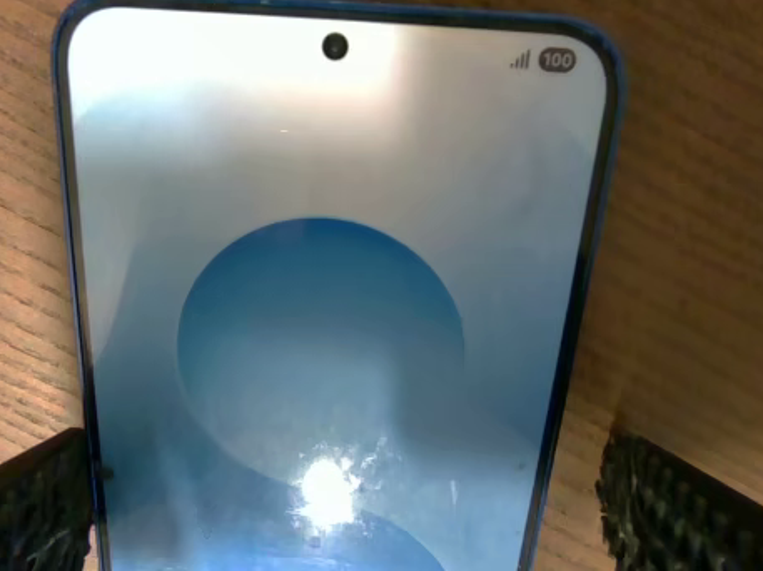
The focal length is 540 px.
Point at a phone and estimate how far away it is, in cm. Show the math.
Location: (338, 156)
Opposite edges: (72, 280), (586, 280)
Span in pixels = 586 - 72 = 514 px
Physical span ≈ 8.1 cm
Depth = focal length × physical span / span in pixels = 540 × 8.1 / 514 = 8.5 cm
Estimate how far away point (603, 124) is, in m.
0.077
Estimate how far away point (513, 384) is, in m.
0.088
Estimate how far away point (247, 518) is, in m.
0.095
